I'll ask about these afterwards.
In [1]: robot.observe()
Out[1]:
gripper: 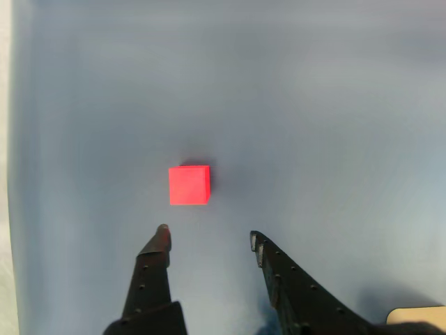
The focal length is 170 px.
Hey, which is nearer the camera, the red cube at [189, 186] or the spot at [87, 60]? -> the red cube at [189, 186]
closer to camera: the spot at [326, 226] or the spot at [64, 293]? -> the spot at [326, 226]
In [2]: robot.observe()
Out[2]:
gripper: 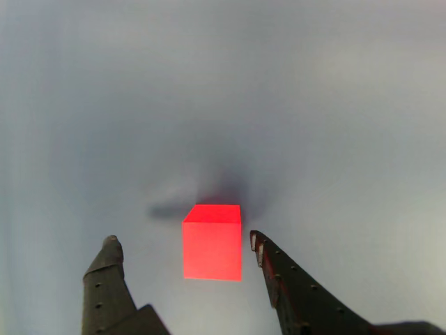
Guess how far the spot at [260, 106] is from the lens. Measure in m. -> around 0.137 meters
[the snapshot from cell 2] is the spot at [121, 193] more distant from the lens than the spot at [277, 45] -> yes
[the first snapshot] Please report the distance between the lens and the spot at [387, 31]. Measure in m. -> around 0.157 meters
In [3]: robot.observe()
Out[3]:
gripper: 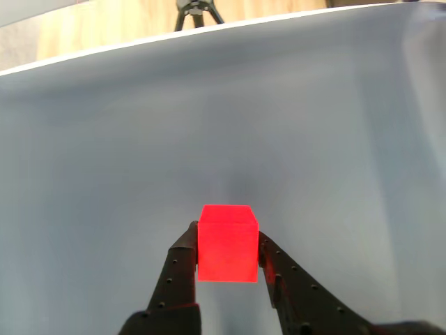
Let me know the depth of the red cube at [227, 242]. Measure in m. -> around 0.104 meters
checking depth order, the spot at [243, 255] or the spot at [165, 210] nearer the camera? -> the spot at [243, 255]
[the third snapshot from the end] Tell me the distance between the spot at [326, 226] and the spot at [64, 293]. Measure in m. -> around 0.315 meters
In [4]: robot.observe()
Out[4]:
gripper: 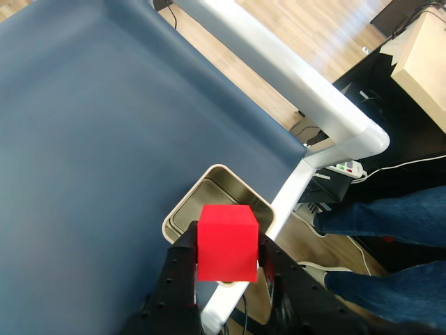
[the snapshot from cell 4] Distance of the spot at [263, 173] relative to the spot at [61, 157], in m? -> around 0.231 meters
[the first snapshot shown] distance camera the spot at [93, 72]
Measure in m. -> around 0.182 meters
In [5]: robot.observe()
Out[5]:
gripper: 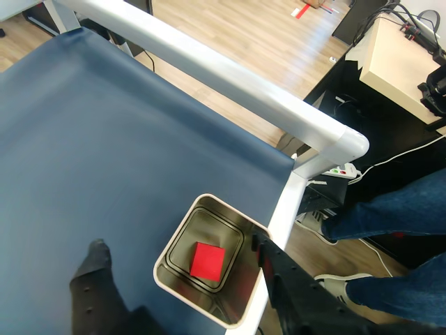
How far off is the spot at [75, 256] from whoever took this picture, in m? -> around 0.188 meters
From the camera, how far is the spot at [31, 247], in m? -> around 0.184 meters
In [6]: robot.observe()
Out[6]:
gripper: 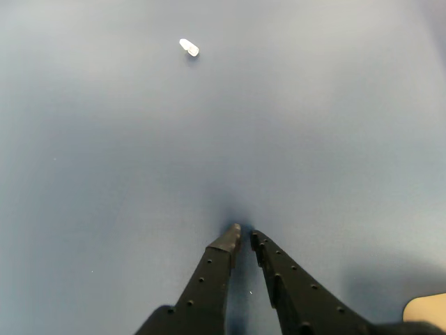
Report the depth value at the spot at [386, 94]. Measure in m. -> around 0.115 meters
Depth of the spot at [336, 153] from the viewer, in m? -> around 0.117 meters
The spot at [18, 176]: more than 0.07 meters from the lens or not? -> yes
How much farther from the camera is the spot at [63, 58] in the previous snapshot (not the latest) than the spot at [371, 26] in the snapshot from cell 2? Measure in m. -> 0.123 meters
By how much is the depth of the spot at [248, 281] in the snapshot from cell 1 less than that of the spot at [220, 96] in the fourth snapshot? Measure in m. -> 0.038 meters
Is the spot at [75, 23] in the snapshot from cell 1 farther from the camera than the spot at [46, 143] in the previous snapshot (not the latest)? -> no
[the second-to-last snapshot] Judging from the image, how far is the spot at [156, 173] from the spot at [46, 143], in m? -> around 0.142 meters
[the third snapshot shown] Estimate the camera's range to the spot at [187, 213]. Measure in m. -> around 0.212 meters
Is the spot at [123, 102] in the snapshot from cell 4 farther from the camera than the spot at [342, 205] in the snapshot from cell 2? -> yes
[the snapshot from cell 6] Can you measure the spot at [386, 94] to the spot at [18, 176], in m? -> around 0.270 meters
